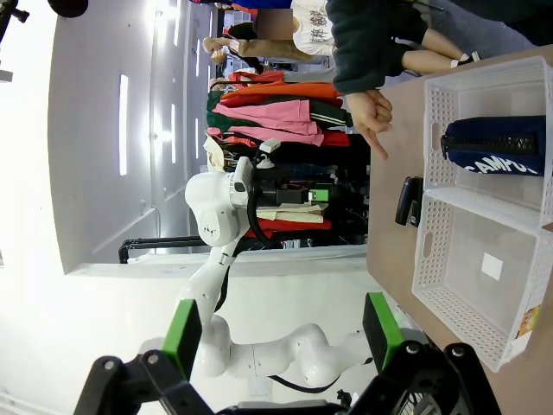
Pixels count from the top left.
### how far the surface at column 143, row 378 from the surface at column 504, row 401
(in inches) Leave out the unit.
22.6

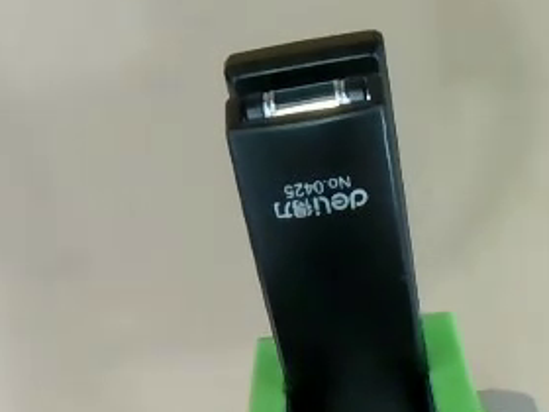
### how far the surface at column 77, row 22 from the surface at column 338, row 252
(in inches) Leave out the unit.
7.1

